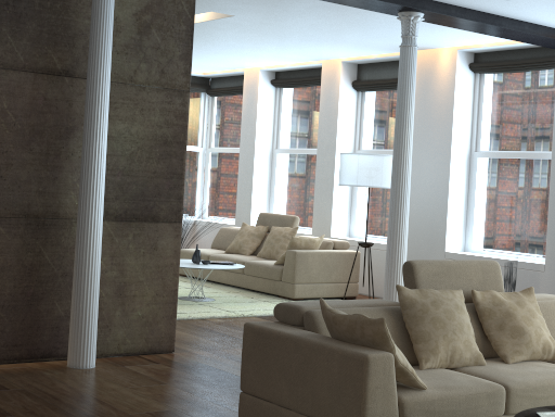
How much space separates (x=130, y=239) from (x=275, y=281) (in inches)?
170

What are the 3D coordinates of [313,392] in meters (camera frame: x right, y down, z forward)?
(0.18, 0.90, 4.72)

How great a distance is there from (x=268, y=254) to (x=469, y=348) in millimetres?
6675

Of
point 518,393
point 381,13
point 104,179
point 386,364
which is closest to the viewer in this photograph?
point 386,364

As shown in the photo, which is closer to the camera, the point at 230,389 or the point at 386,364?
the point at 386,364

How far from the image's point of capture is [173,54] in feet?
23.7

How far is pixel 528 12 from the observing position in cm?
855

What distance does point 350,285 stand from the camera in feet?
37.6

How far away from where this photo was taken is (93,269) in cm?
661

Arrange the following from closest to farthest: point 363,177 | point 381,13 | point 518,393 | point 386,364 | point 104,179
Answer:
point 386,364 < point 518,393 < point 104,179 < point 381,13 < point 363,177

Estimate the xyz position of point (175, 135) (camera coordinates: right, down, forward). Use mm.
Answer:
(-779, -557, 7285)

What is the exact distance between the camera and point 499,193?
10.9m

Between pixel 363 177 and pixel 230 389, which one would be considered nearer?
pixel 230 389

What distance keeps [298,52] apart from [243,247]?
101 inches

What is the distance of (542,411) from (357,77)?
873cm

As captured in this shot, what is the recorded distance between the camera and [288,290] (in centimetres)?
1103

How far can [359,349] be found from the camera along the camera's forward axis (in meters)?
4.57

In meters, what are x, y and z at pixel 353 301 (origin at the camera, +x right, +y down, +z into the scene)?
(0.44, 0.53, 5.53)

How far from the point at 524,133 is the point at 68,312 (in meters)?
5.94

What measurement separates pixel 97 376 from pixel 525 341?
9.07 ft

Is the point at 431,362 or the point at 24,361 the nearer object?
the point at 431,362

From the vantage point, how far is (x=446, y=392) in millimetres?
4789

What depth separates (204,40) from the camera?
453 inches
